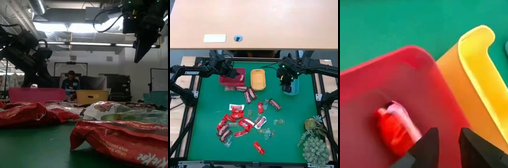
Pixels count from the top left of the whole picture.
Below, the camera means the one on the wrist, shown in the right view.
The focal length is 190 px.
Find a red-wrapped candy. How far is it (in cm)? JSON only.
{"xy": [394, 127], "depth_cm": 15.5}
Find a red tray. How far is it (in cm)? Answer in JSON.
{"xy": [354, 72], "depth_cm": 11.0}
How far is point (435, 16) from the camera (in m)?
0.274
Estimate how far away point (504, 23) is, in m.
0.439
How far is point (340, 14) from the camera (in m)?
0.180
